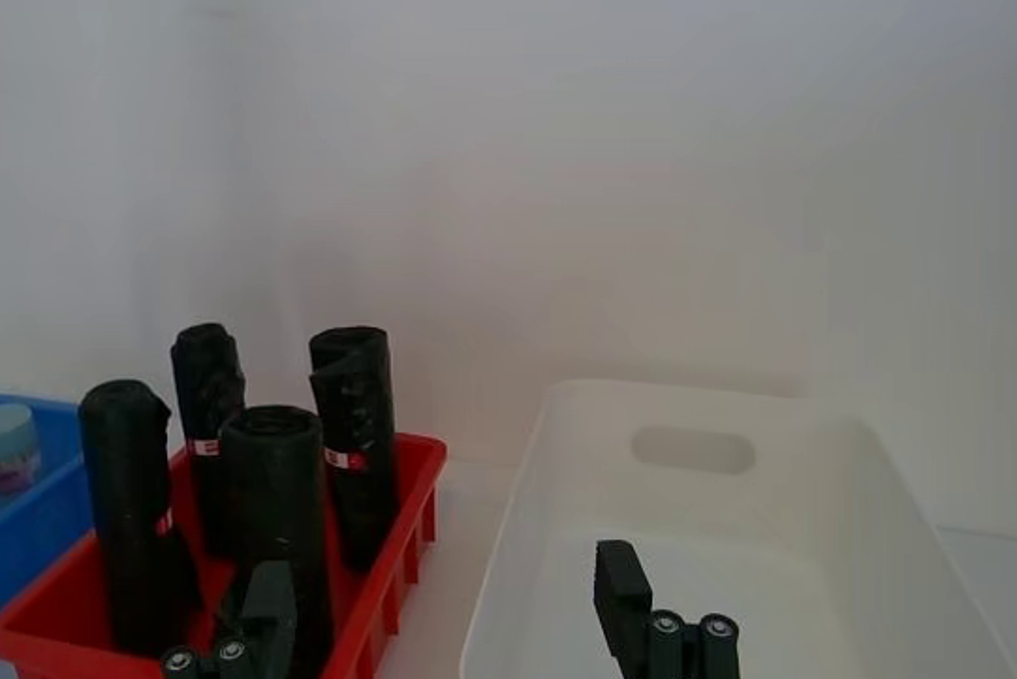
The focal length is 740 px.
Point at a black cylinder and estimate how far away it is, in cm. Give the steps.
Pixel: (273, 441)
Endpoints: (242, 549), (324, 544)
Size in pixels = sqrt((324 - 242)**2 + (549 - 544)**2) = 82 px
Physical size ~ 3.9 cm
Distance from the camera = focal length * physical size / size in pixels = 740 * 3.9 / 82 = 35.2 cm
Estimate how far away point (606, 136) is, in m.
0.502
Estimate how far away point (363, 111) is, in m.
0.543
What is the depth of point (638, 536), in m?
0.513
